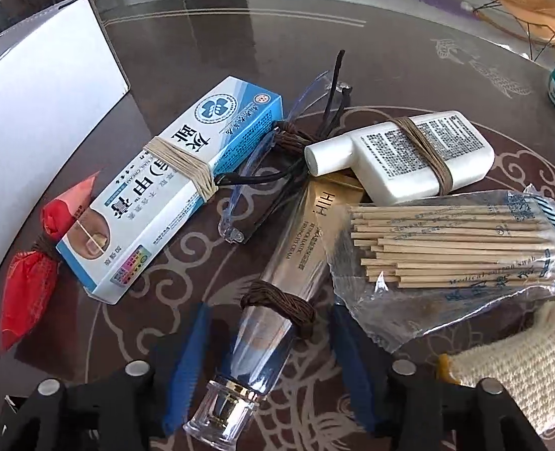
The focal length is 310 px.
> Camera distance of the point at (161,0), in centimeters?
38.0cm.
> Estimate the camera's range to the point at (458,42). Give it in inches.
9.7in.
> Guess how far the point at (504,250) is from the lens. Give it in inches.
4.3in.
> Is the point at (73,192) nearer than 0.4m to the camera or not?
Yep.
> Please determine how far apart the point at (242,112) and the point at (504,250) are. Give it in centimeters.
14.8cm.
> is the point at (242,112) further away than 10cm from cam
Yep.
